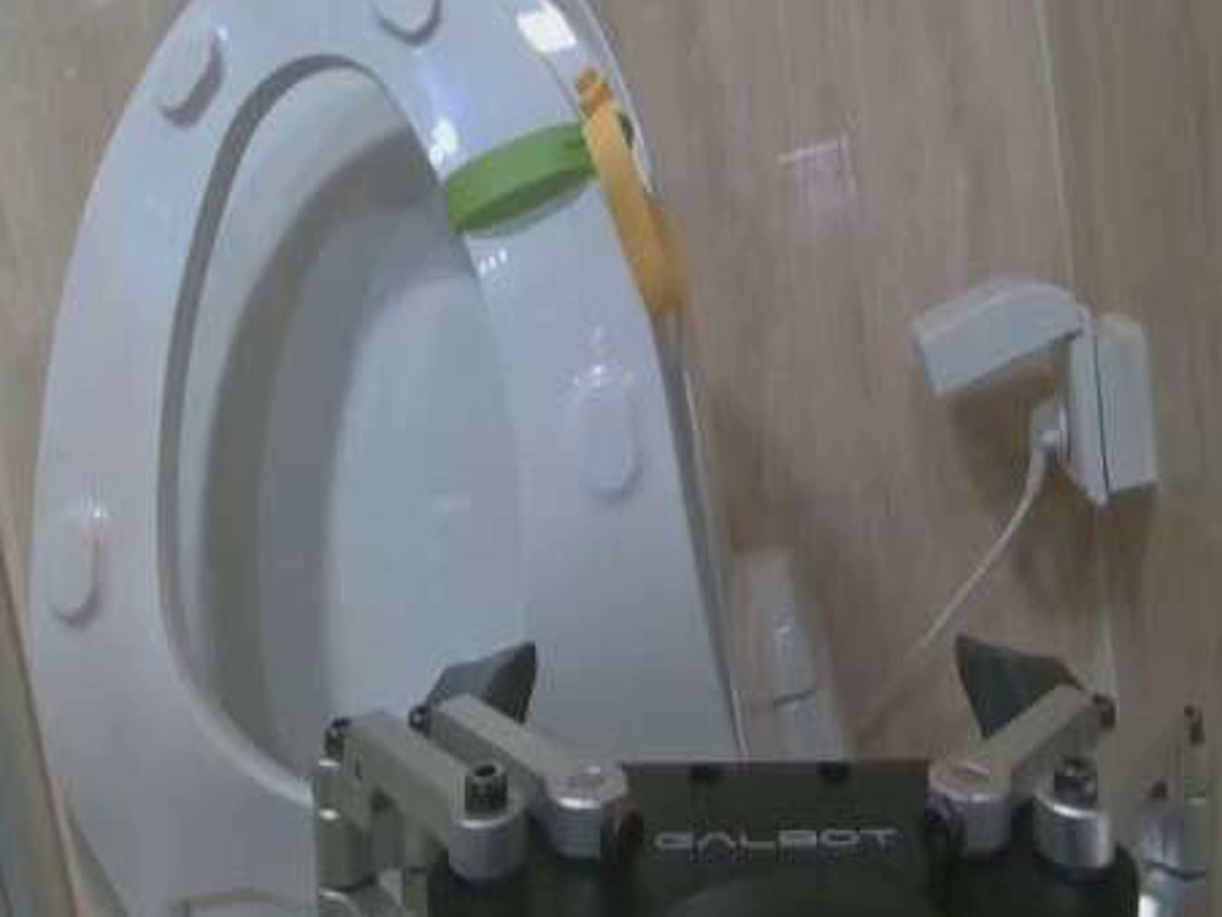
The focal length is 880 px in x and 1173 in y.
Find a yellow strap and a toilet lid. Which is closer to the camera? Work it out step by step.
Yellow strap: at (644, 231), depth ≈ 44.3 cm
Toilet lid: at (363, 439), depth ≈ 55.8 cm
Compare the depths: 44.3 < 55.8
Answer: yellow strap
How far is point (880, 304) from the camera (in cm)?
81.0
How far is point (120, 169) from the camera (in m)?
0.490
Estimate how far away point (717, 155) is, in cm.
81.8
